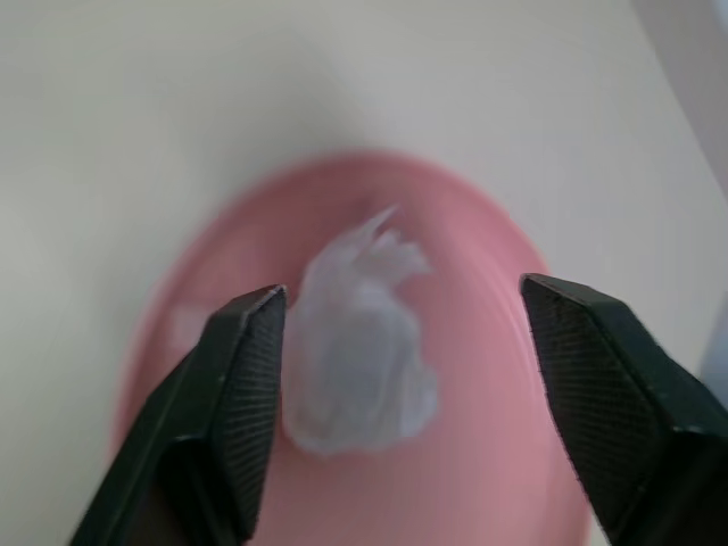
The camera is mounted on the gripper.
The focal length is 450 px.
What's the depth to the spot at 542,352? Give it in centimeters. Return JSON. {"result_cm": 9.1}
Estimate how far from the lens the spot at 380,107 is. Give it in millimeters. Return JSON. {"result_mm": 208}
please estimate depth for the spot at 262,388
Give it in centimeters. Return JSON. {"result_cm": 7.6}
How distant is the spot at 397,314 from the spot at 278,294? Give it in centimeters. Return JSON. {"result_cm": 8.7}
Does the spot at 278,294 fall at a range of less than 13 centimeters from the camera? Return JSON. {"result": true}
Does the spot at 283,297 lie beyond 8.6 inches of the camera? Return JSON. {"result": false}
